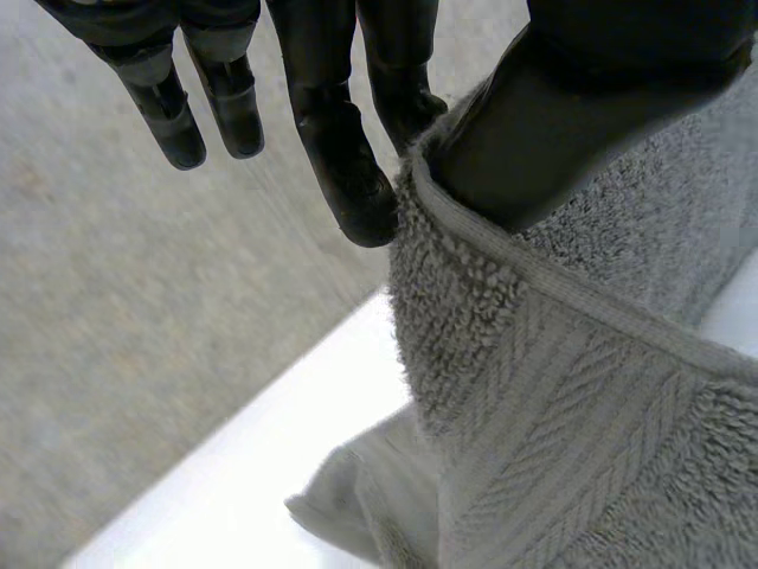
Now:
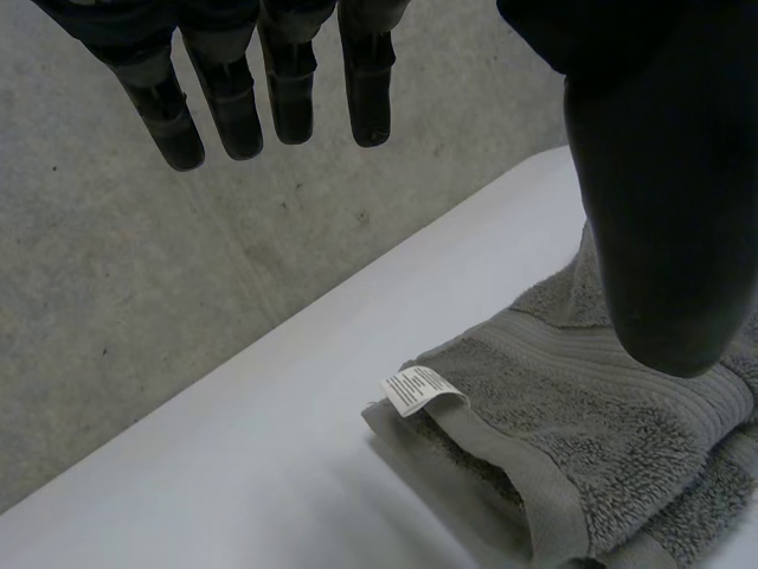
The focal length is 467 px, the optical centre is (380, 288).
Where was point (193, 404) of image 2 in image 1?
[295, 384]
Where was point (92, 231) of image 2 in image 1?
[192, 242]
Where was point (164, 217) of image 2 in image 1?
[248, 222]
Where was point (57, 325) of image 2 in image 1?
[174, 326]
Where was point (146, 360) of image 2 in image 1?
[247, 350]
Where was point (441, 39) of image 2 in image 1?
[473, 24]
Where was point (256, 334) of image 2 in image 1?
[336, 319]
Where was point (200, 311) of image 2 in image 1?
[287, 302]
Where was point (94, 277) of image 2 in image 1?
[198, 282]
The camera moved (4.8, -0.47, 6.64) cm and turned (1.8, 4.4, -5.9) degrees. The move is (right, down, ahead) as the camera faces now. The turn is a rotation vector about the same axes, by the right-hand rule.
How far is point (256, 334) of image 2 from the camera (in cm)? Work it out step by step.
In image 1: (336, 319)
Lens distortion: small
With the camera's turn undone = (336, 319) rotated by (-1.8, -4.4, 5.9) degrees = (296, 328)
Disparity in x = 296 - 256 = 40 px
Pixels from centre = 296 - 380 = -84 px
Depth = (focal length · move right - pixels from centre · move ahead) / disparity = (467 · 4.8 - (-84) · 6.64) / 40 = (2241.6 - (-557.76)) / 40 = 2799.36 / 40 = 70.0 cm
